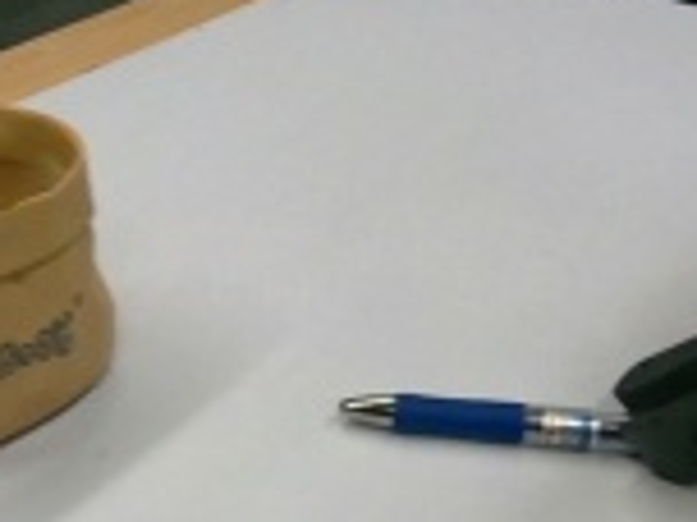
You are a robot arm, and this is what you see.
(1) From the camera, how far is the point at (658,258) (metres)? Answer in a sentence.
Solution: That's 0.380 metres.
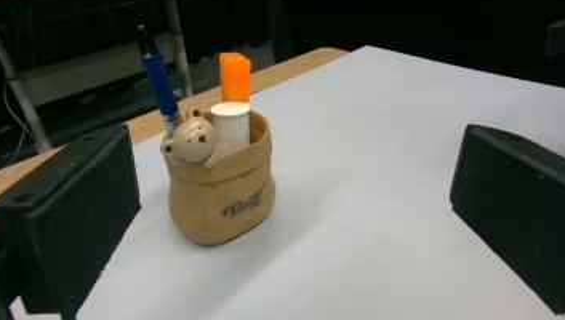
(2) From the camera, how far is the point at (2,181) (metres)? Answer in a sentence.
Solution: That's 0.361 metres.
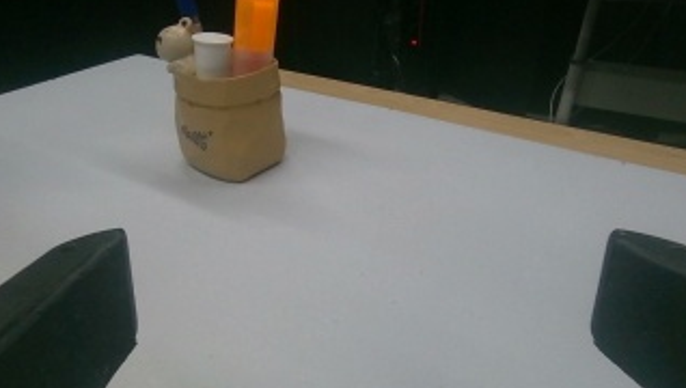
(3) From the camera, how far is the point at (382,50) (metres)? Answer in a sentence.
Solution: That's 1.924 metres.
